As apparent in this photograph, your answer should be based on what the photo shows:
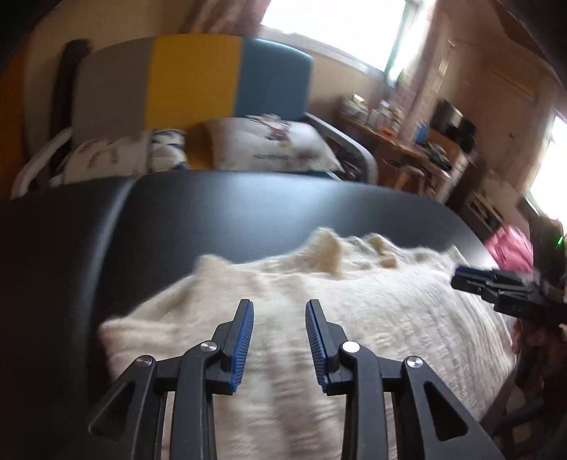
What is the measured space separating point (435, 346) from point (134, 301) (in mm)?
275

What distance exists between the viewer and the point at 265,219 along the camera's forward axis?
0.908ft

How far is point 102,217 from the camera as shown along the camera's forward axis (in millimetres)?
218

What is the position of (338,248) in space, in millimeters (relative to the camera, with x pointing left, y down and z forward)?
(-61, 1, 216)

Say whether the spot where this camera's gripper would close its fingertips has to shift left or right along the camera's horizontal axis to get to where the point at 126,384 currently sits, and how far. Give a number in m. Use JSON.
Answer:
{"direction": "left", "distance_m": 0.052}

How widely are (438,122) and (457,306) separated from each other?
2.462m

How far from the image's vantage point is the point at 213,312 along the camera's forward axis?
0.136 metres

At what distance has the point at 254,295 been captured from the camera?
15.5 centimetres

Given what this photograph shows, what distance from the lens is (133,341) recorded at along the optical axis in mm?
111

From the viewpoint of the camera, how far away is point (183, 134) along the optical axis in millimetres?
737

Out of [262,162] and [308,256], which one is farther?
[262,162]

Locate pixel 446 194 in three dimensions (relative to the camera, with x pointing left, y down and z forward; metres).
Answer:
(-1.782, -0.567, 1.759)

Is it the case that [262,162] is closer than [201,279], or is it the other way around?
[201,279]

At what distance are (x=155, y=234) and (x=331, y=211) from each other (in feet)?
0.820

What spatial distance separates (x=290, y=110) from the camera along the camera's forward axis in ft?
2.923

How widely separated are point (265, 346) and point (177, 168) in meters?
0.621

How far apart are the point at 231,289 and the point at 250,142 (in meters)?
0.686

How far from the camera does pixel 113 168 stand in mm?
478

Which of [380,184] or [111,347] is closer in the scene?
[111,347]

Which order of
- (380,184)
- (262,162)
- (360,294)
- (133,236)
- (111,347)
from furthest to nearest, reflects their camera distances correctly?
(380,184), (262,162), (133,236), (360,294), (111,347)

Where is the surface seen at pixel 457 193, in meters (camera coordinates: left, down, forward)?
(-2.114, -0.636, 1.876)

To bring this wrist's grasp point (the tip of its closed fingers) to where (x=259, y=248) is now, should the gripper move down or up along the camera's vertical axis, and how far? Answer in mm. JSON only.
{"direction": "up", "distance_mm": 33}

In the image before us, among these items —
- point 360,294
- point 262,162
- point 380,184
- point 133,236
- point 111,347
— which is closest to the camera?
point 111,347

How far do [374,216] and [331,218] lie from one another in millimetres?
98

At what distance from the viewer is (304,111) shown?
0.924m

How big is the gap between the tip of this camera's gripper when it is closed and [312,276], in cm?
6.8

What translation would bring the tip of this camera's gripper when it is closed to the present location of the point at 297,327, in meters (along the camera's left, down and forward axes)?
(-0.013, 0.018, 0.006)
